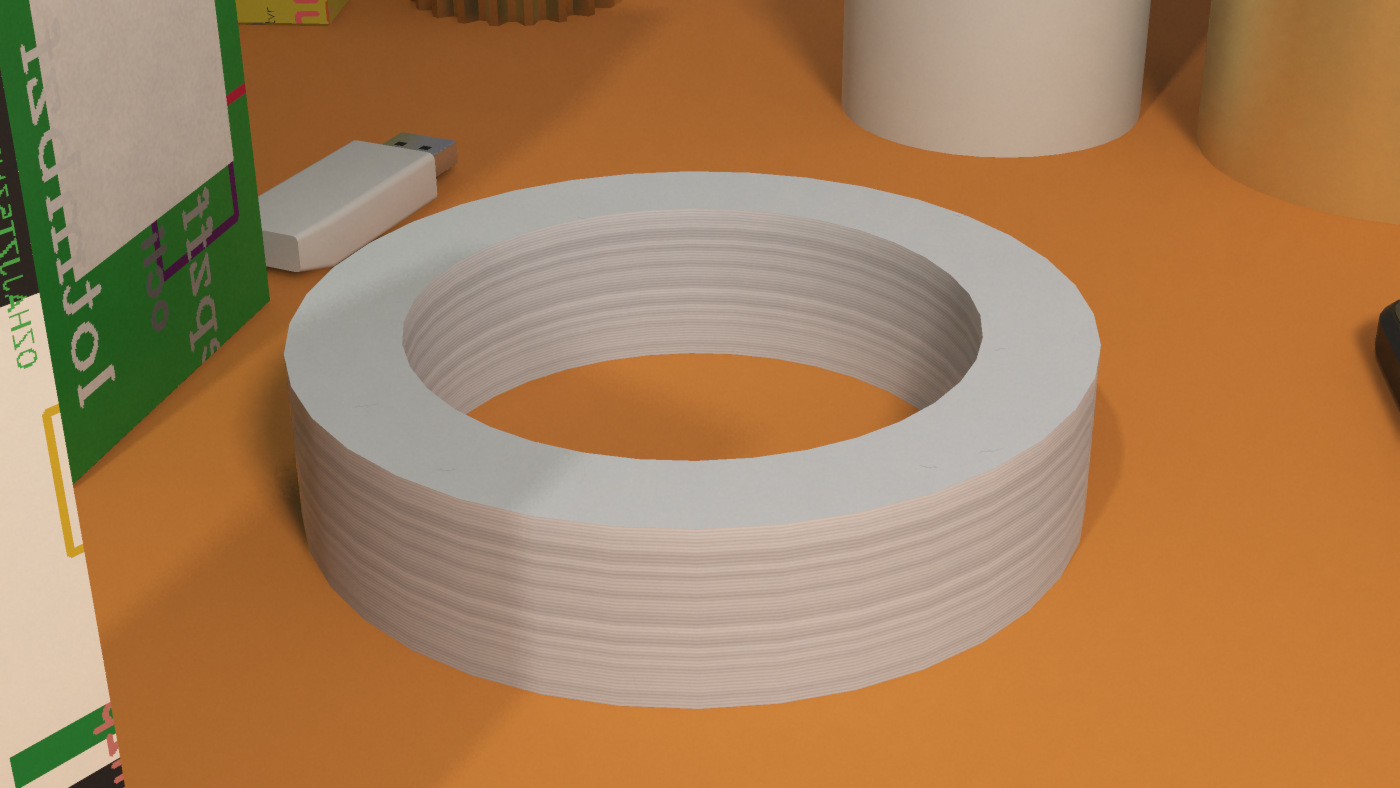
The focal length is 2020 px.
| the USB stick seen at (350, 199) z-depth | 34.3 centimeters |
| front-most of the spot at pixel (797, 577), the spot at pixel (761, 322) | The spot at pixel (797, 577) |
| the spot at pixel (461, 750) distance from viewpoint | 22.4 centimeters |
